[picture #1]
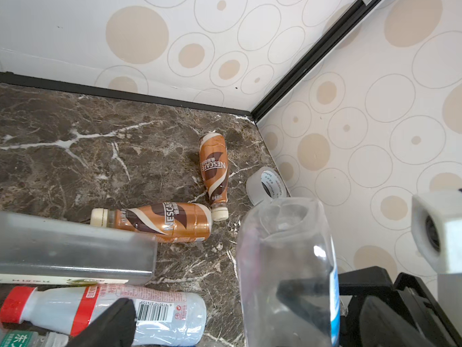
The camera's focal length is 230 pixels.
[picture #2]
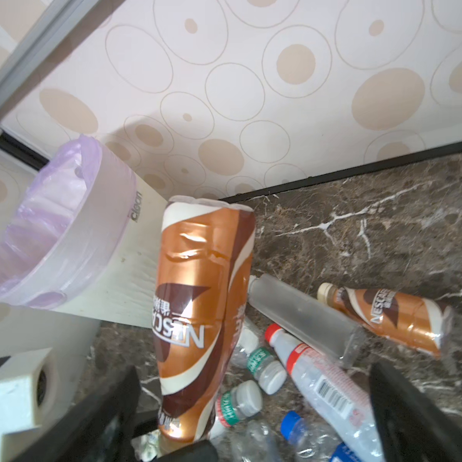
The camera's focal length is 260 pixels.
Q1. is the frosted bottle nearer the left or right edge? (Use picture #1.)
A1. left

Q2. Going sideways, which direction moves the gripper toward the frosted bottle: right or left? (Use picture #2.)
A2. right

